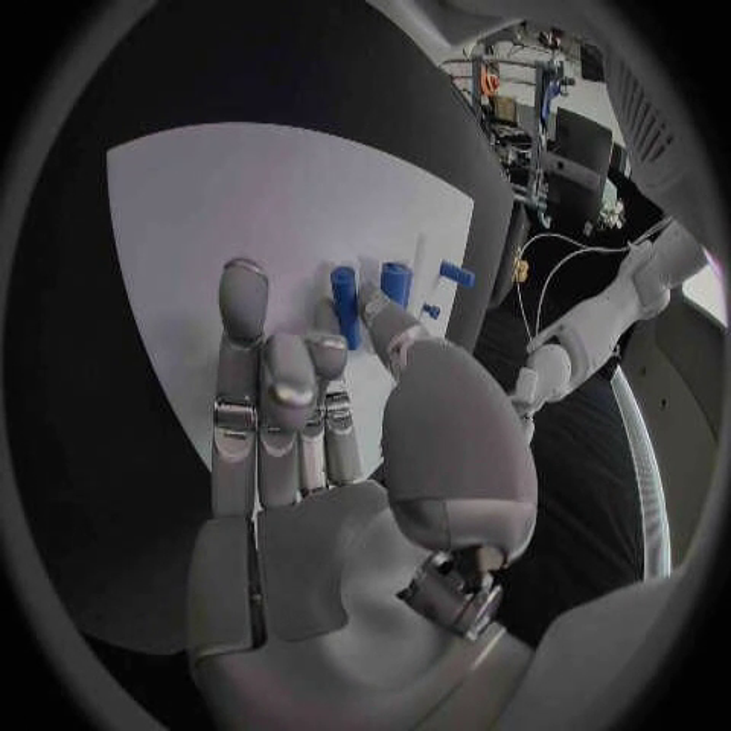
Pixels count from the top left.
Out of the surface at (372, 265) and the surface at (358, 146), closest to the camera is the surface at (358, 146).
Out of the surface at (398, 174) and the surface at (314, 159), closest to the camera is the surface at (314, 159).
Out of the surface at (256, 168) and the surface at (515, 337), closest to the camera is the surface at (256, 168).
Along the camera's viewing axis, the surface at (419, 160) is 150 mm out.
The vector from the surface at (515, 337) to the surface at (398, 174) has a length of 2432 mm.
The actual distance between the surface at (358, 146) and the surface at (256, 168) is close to 70 mm.
